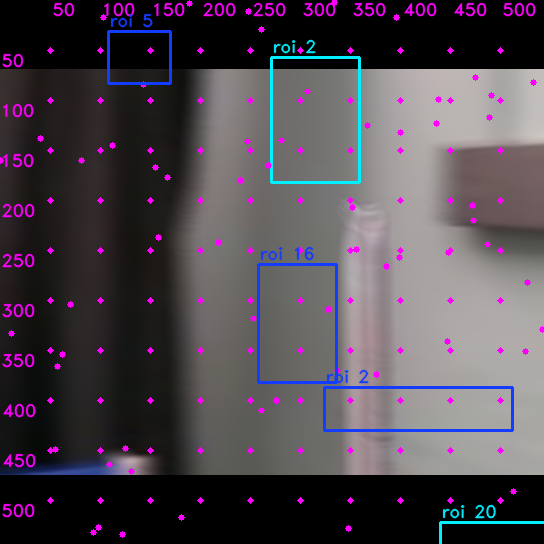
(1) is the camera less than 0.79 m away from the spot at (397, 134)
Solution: no
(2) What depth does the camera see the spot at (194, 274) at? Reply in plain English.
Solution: The camera is 1.608 m from the spot at (194, 274).
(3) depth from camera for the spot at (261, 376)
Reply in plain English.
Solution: Roughly 1.381 m from the viewpoint.
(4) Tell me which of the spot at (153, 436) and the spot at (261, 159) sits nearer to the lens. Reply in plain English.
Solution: The spot at (153, 436), it seems.
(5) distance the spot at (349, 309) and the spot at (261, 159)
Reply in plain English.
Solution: approx 0.346 m
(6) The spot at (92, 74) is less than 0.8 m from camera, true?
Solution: no
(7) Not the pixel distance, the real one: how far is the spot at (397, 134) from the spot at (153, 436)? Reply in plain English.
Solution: roughly 0.497 m
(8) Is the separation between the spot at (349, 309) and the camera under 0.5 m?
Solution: no
